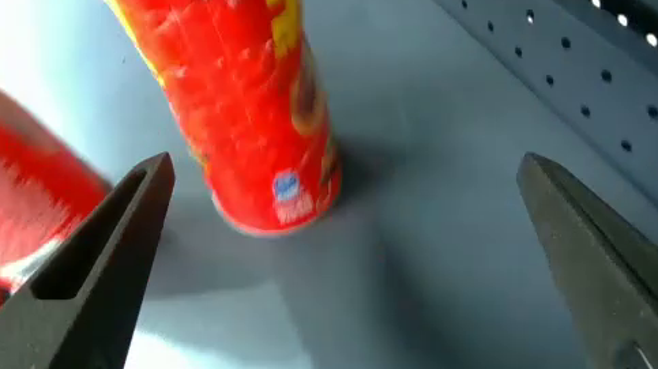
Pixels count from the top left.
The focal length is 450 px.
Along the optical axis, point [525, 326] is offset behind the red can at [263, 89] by 53 millimetres.
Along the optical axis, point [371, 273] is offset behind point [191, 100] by 71 millimetres.
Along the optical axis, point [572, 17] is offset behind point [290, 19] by 84 millimetres.
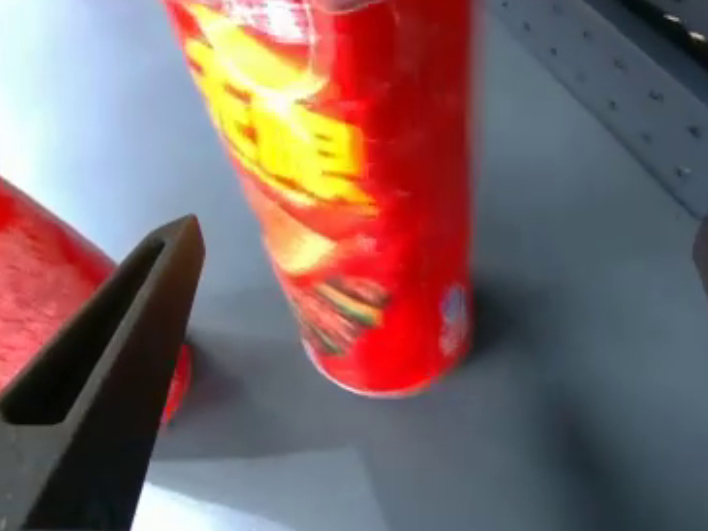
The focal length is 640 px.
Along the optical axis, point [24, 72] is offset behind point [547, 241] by 122 millimetres.
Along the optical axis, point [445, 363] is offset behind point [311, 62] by 110 millimetres.
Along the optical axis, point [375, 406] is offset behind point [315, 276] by 56 millimetres.
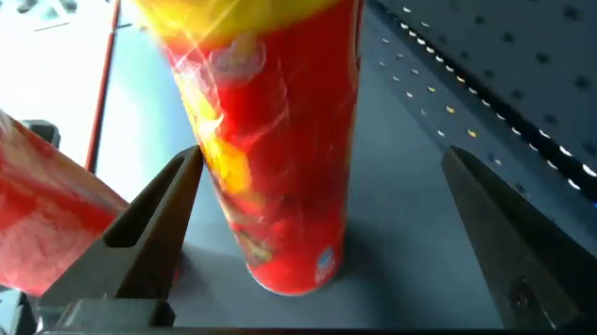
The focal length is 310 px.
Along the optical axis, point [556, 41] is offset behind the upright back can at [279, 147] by 64 millimetres.
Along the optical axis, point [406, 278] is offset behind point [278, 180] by 86 millimetres.
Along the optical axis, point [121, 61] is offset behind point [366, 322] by 191 millimetres.
